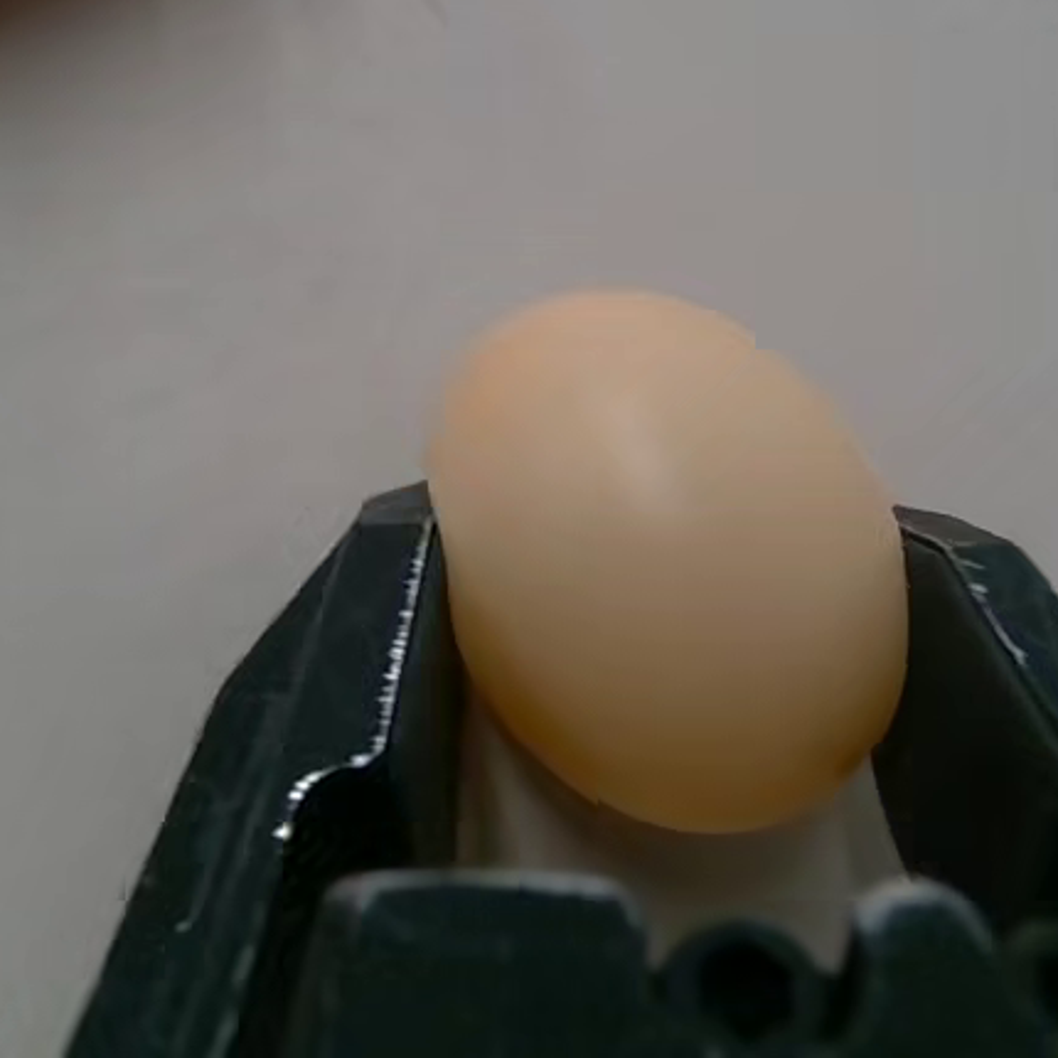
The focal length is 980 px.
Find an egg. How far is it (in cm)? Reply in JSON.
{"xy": [672, 530], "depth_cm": 7.4}
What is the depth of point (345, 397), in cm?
11.1
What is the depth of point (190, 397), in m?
0.107
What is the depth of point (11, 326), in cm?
10.6
